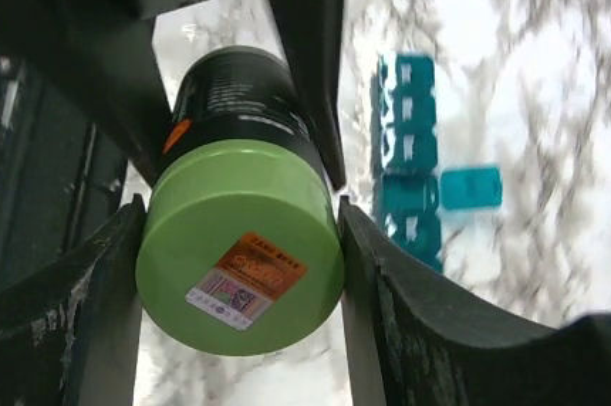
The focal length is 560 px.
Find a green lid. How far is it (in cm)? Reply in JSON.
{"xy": [240, 257], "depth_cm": 12.8}
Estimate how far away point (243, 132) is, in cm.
14.5
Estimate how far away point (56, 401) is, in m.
0.079
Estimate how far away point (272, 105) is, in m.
0.166
